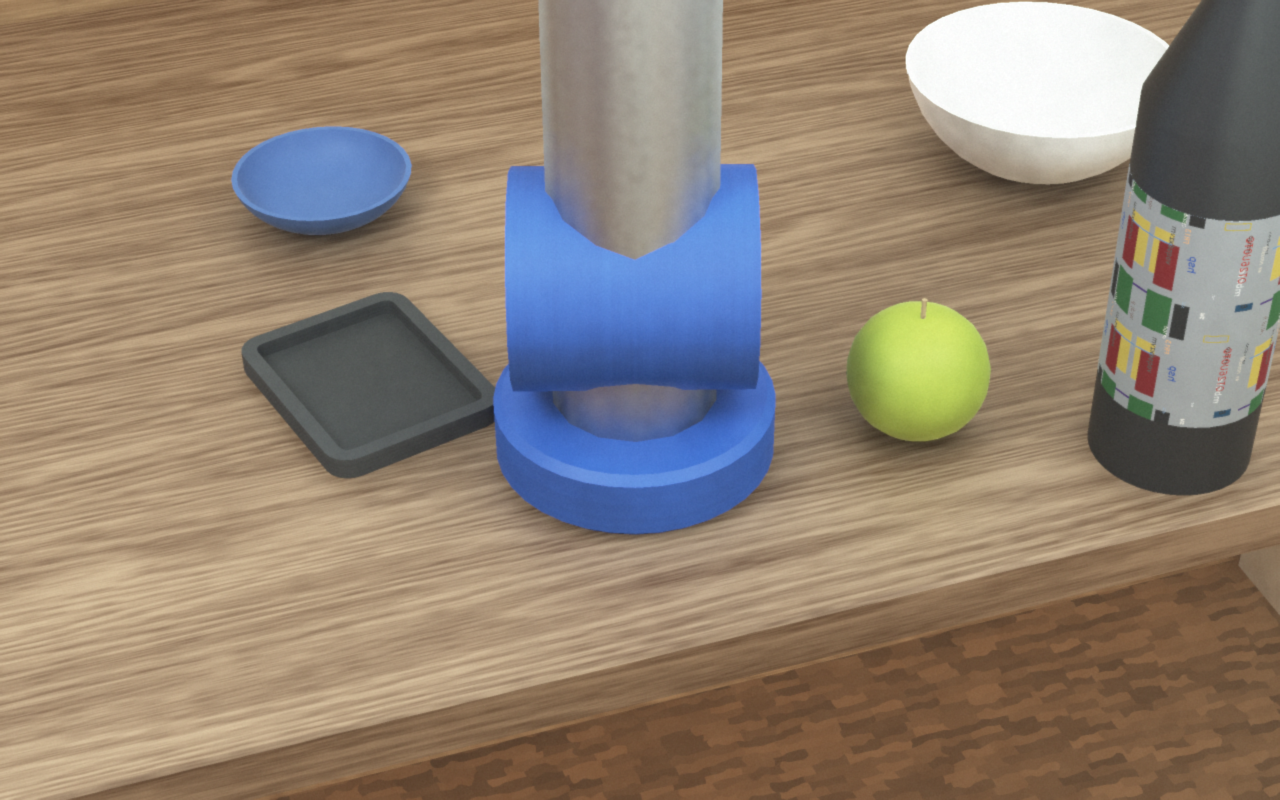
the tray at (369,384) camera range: 104.5 cm
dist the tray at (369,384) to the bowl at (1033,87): 45.5 cm
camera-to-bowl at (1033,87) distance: 125.2 cm
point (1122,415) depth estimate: 97.0 cm
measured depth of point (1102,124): 122.8 cm
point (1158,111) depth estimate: 88.3 cm
